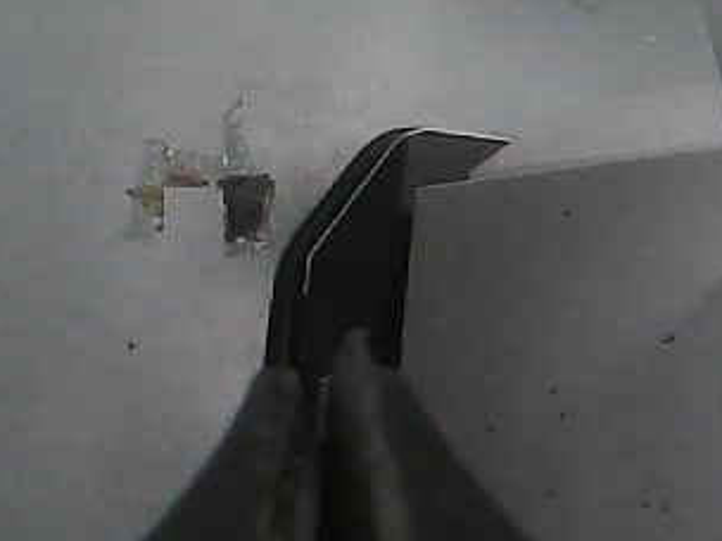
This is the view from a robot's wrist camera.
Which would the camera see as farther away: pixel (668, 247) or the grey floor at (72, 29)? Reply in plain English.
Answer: For pixel (668, 247) versus the grey floor at (72, 29), the deeper object is the grey floor at (72, 29).
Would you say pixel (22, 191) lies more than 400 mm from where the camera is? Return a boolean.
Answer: True
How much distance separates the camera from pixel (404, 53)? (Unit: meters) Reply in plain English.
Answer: The camera sees pixel (404, 53) at a depth of 1.149 m.
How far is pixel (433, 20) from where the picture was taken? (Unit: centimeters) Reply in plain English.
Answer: Looking through the camera, pixel (433, 20) is about 116.0 cm away.
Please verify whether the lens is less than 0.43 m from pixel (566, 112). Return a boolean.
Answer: False
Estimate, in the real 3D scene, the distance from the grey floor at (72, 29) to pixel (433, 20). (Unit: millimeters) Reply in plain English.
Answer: As the crow flies, the grey floor at (72, 29) to pixel (433, 20) is 355 mm.
